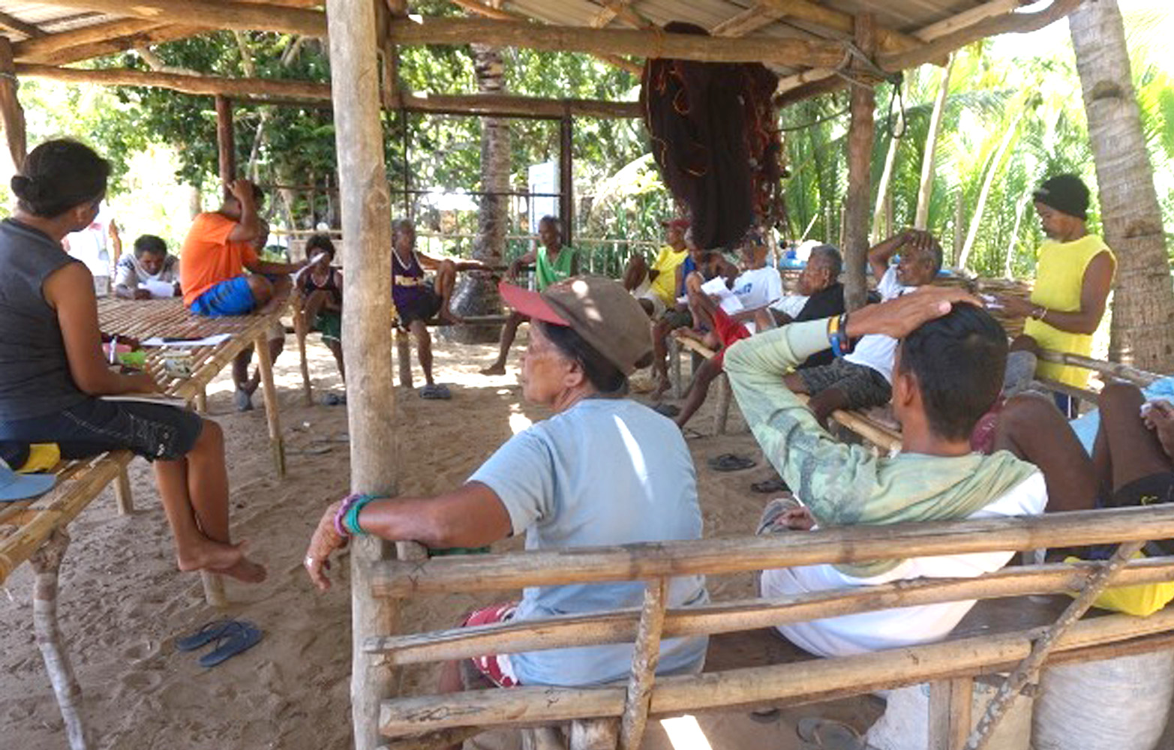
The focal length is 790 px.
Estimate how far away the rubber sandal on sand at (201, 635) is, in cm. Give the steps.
Opposite edges: (176, 648), (233, 621)
Physical size ≈ 24.4 cm
Apparent size = √((233 - 176)² + (648 - 621)²) = 63 px
Depth = focal length × physical size / apparent size = 790 × 24.4 / 63 = 306.0 cm
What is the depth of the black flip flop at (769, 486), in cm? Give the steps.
Opposite edges: (750, 488), (785, 482)
Physical size ≈ 20.4 cm
Apparent size = √((785 - 750)² + (488 - 482)²) = 36 px
Depth = focal length × physical size / apparent size = 790 × 20.4 / 36 = 447.7 cm
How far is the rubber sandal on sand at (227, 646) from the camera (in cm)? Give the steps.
Opposite edges: (199, 663), (259, 627)
Physical size ≈ 26.5 cm
Apparent size = √((259 - 199)² + (663 - 627)²) = 70 px
Depth = focal length × physical size / apparent size = 790 × 26.5 / 70 = 299.1 cm
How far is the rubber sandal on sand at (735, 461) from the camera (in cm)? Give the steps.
Opposite edges: (708, 464), (754, 460)
Physical size ≈ 29.8 cm
Apparent size = √((754 - 708)² + (464 - 460)²) = 46 px
Depth = focal length × physical size / apparent size = 790 × 29.8 / 46 = 511.8 cm
